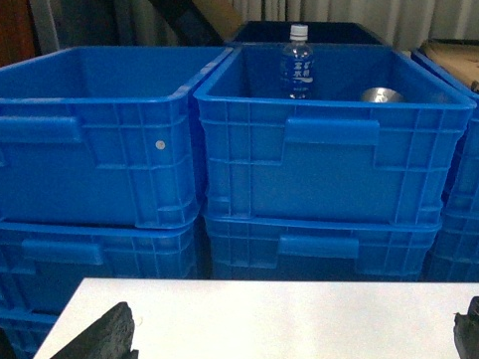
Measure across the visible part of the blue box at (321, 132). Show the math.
Physical span ≈ 29.1 cm
Endpoints: (203, 127), (459, 138)
Apparent span = √((459 − 203)² + (138 − 127)²) = 256 px
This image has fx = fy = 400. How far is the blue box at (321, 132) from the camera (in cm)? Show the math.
Distance from the camera = focal length × physical span / apparent span = 400 × 29.1 / 256 = 45.5 cm
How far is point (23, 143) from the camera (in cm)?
44.3
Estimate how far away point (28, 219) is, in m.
0.500
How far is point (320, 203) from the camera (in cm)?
50.3
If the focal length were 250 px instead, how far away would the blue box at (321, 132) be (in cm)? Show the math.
Distance from the camera = focal length × physical span / apparent span = 250 × 29.1 / 256 = 28.4 cm
